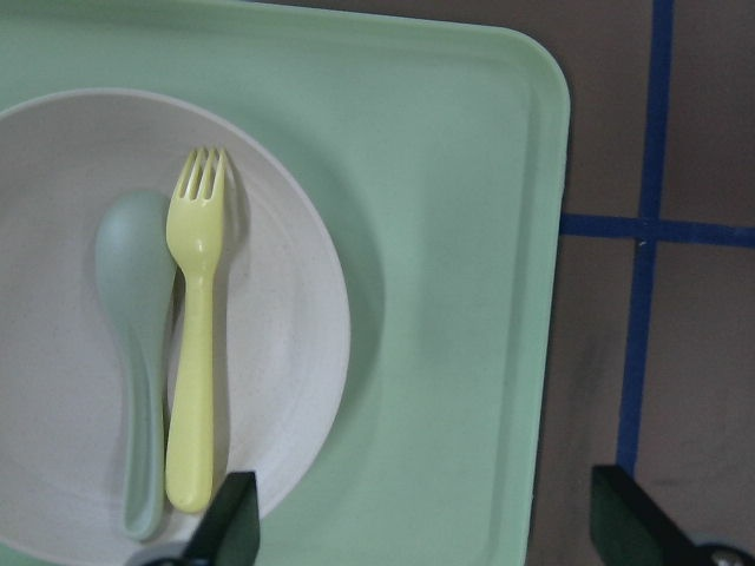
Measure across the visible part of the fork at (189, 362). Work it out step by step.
Physical size ≈ 15.9 cm
Endpoints: (183, 511), (198, 149)
Size in pixels = √((198 − 183)² + (511 − 149)²) = 362 px
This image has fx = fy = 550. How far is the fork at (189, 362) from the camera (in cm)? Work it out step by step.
Depth = focal length × physical size ÷ size in pixels = 550 × 15.9 ÷ 362 = 24.2 cm
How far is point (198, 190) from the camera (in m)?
0.230
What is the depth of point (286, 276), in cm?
25.0
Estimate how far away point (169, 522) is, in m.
0.251
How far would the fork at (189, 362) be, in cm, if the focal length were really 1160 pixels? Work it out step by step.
Depth = focal length × physical size ÷ size in pixels = 1160 × 15.9 ÷ 362 = 51.0 cm
